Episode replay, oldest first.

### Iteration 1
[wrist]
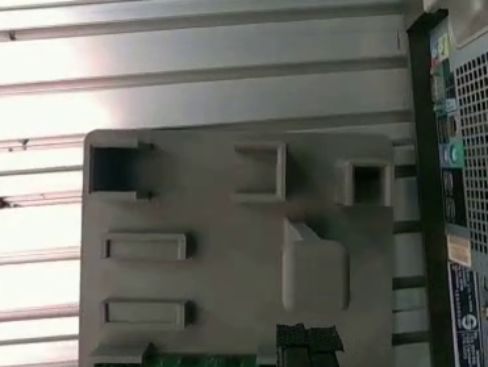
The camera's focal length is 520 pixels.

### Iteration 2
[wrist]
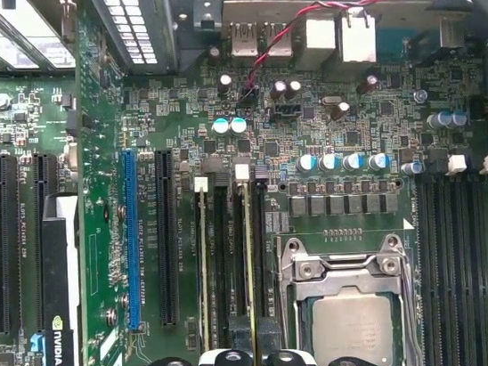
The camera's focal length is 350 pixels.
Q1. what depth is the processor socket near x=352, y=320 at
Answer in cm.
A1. 18.6 centimeters

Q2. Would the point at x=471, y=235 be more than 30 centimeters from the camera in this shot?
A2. Nope

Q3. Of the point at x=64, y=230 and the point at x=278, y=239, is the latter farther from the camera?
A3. Yep

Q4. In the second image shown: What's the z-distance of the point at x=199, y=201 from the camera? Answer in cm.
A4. 17.8 centimeters

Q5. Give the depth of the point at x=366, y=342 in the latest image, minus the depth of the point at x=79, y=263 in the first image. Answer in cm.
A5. -18.7 centimeters

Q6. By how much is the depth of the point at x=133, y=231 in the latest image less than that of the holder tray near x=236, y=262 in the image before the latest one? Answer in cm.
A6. 19.1 centimeters

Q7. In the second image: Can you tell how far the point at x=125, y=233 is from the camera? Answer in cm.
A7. 16.8 centimeters

